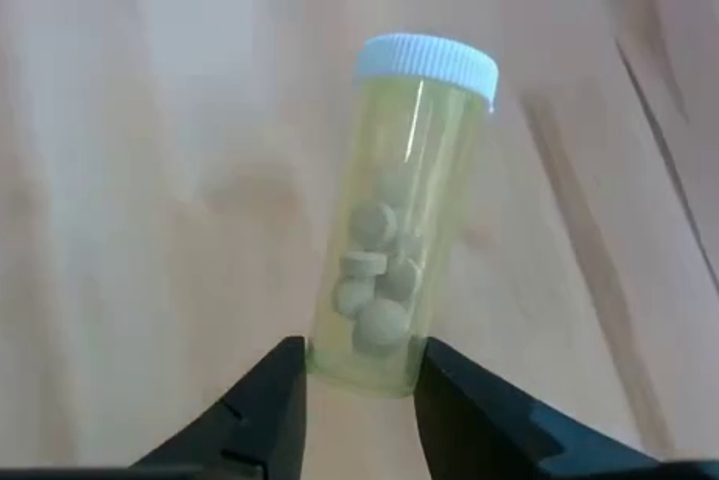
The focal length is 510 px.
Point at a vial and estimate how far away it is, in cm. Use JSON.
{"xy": [428, 77], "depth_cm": 8.7}
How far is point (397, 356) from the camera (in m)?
0.103
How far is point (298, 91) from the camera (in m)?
0.185
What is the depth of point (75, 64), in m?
0.186
